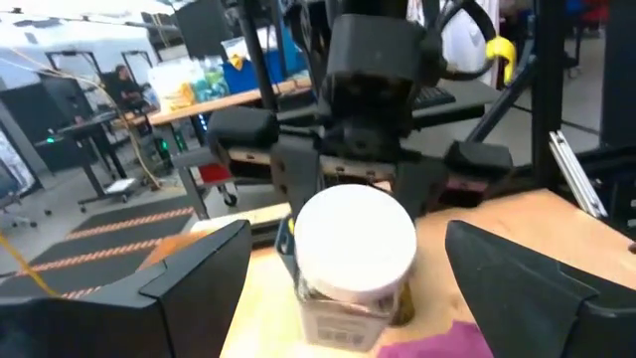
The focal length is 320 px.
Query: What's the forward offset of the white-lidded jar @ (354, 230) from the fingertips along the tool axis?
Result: 7 mm
